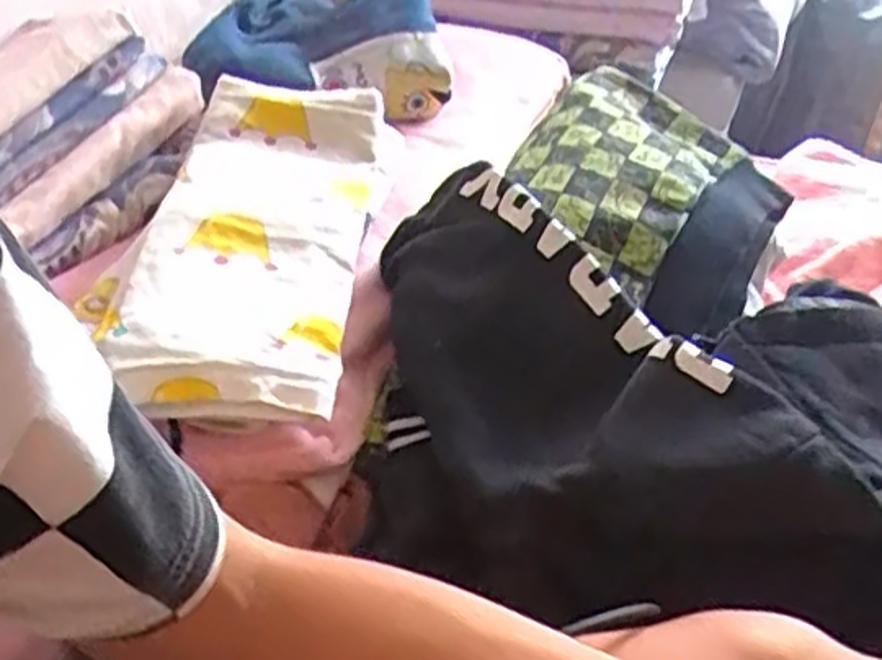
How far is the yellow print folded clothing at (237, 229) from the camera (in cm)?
58.5
